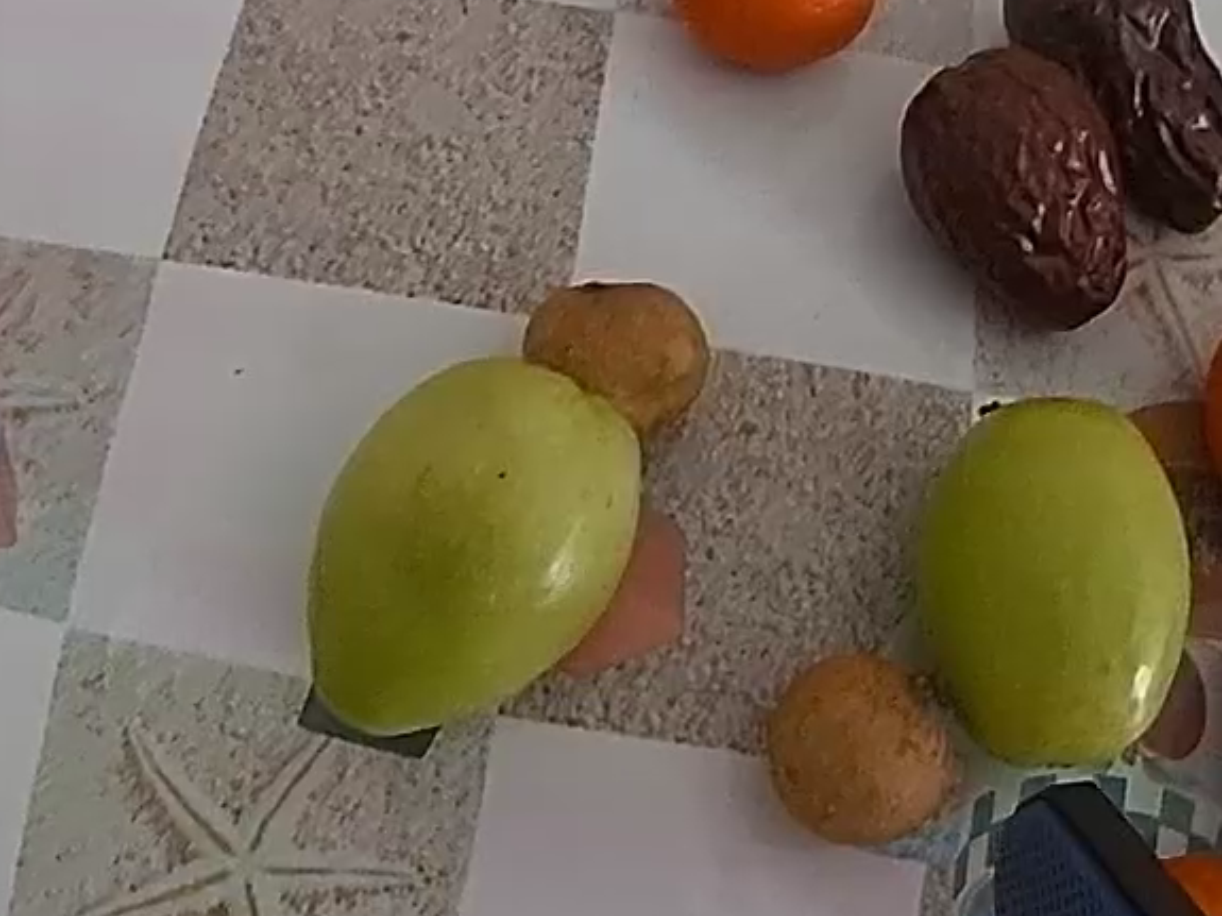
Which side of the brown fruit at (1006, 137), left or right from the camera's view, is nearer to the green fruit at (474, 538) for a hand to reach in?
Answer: Left.
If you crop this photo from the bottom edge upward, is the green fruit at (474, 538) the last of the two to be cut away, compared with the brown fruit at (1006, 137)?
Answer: No.
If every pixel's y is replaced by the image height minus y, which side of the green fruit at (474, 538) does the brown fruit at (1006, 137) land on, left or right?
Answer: Right.
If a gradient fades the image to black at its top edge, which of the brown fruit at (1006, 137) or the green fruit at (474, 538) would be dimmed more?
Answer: The brown fruit.
